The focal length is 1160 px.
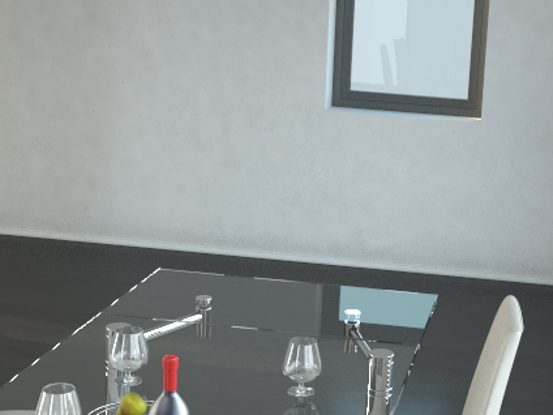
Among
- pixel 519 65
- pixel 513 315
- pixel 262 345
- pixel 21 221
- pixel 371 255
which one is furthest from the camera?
pixel 21 221

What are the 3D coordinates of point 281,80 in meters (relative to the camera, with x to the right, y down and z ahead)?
(0.03, -0.73, 6.68)

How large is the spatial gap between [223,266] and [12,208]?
144 cm

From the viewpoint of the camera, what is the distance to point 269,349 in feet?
10.5

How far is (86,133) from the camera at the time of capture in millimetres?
7033

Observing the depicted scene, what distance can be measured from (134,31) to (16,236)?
4.75 feet

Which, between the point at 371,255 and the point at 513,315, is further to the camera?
the point at 371,255

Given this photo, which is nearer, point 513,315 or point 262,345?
point 513,315

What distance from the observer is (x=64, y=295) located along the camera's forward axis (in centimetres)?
609

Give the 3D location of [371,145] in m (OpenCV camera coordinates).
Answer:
(0.54, -0.36, 6.62)

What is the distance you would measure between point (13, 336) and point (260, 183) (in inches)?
74.1

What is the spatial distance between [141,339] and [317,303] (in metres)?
0.84

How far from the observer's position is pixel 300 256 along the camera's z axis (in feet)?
22.5

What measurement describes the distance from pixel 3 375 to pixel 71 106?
7.87 ft

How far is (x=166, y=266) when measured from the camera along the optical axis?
6.66 metres

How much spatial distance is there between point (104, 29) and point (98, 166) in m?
0.81

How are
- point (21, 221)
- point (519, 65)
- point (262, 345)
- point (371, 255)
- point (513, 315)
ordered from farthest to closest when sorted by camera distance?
point (21, 221)
point (371, 255)
point (519, 65)
point (262, 345)
point (513, 315)

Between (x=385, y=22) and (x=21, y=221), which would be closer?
(x=385, y=22)

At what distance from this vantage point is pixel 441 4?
21.6ft

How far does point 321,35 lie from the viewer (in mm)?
6564

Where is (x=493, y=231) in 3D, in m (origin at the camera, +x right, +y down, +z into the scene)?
(1.24, 0.14, 6.55)

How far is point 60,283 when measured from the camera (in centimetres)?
629

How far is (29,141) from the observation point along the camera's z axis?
7132mm
